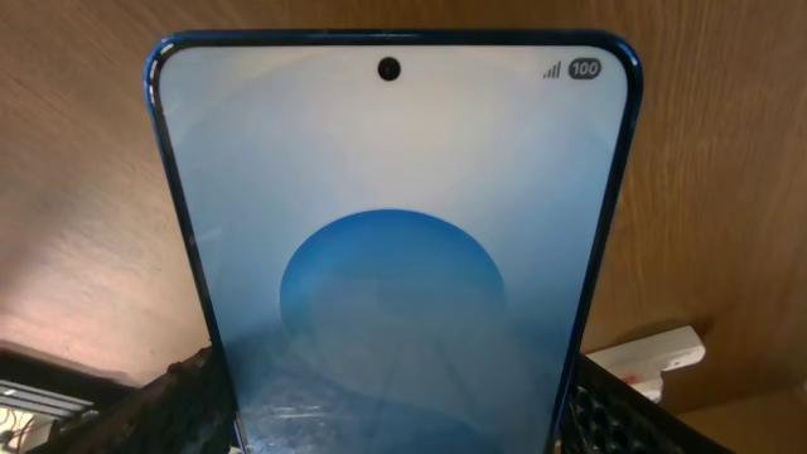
- relative position of the phone located at column 394, row 162 wrt fingertips in gripper coords
(in inches)
- Left: 0.0 in, up: 2.1 in, back: 0.3 in
